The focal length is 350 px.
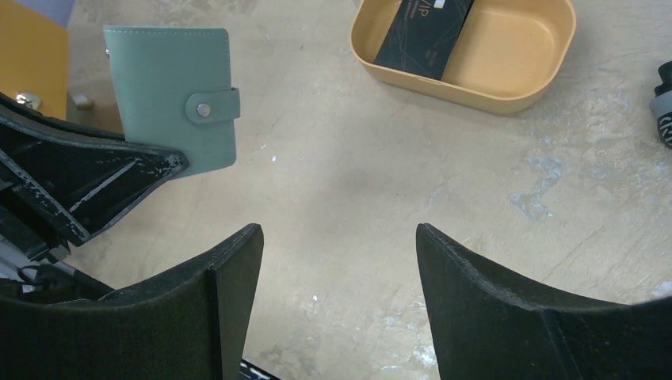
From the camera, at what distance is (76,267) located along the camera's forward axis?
50.8 centimetres

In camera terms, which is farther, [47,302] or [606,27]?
[47,302]

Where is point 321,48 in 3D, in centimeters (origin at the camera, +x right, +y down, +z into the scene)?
(-2.5, -17.1, 39.8)

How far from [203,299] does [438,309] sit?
7.5 centimetres

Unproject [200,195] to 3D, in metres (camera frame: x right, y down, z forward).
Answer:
(-0.181, -0.001, 0.437)

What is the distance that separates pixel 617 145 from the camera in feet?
0.933

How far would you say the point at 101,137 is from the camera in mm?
222

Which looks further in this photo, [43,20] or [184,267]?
[43,20]

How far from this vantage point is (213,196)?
0.429m

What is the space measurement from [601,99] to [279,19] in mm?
356

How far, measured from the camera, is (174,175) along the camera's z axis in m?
0.249

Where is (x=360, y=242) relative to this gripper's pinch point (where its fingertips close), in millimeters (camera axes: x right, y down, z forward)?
(20, 33, 205)

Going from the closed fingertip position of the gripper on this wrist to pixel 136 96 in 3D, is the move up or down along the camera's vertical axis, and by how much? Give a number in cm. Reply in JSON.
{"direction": "up", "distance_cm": 7.9}

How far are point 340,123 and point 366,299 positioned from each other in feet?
0.620

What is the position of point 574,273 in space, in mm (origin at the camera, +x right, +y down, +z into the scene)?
(194, 65, 285)

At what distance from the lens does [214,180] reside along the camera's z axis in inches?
16.99

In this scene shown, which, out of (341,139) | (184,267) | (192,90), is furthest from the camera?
(341,139)

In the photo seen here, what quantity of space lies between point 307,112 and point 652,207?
33.0cm

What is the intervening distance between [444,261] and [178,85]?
0.213 metres

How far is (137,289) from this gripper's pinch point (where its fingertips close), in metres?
0.084

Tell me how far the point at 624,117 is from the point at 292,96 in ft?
1.058

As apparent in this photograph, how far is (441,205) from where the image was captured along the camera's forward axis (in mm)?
330

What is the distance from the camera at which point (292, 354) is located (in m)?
0.368

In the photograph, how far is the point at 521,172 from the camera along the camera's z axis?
30.8cm

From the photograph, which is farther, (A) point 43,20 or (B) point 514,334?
(A) point 43,20

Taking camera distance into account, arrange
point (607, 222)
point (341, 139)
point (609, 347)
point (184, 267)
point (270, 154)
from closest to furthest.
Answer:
1. point (609, 347)
2. point (184, 267)
3. point (607, 222)
4. point (341, 139)
5. point (270, 154)

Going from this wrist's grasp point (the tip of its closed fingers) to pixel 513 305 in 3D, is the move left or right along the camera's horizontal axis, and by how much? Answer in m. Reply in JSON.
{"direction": "right", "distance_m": 0.035}
